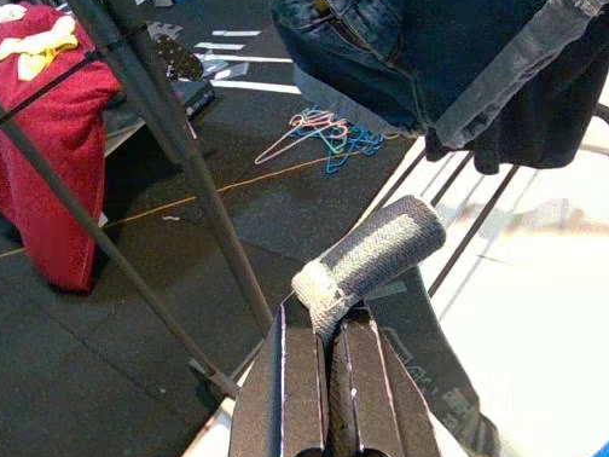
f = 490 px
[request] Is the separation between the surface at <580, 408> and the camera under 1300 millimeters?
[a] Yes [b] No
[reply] [a]
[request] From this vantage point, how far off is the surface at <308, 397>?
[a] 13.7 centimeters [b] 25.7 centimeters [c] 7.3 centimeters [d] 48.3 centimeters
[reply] [c]
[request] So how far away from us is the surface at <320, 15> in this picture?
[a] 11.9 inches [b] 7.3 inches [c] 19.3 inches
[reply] [c]
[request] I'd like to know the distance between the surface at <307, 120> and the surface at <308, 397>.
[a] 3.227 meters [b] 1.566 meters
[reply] [b]
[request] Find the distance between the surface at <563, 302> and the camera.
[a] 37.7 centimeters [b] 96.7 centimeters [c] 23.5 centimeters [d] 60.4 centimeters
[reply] [b]
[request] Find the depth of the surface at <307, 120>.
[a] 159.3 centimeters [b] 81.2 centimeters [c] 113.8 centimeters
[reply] [a]
